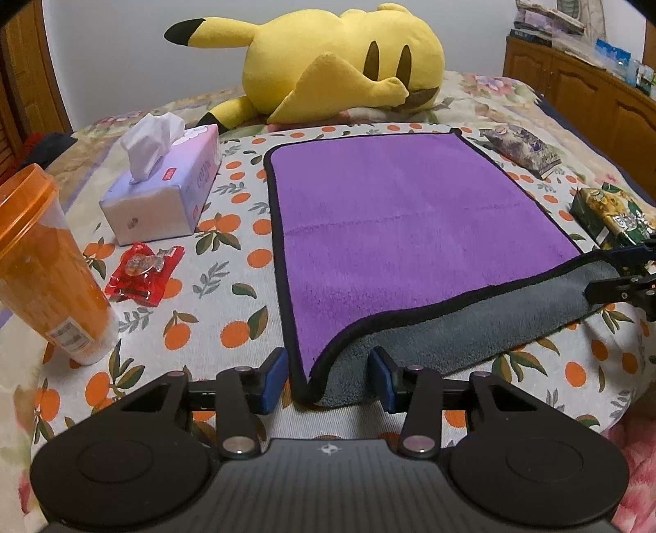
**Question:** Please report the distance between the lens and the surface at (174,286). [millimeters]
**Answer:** 222 millimeters

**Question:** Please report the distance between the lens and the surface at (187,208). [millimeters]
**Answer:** 245 millimeters

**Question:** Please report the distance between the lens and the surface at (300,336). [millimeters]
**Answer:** 188 millimeters

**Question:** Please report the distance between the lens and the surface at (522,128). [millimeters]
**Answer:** 392 millimeters

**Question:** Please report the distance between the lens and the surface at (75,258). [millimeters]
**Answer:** 145 millimeters

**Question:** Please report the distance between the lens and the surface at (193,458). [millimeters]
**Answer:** 52 millimeters

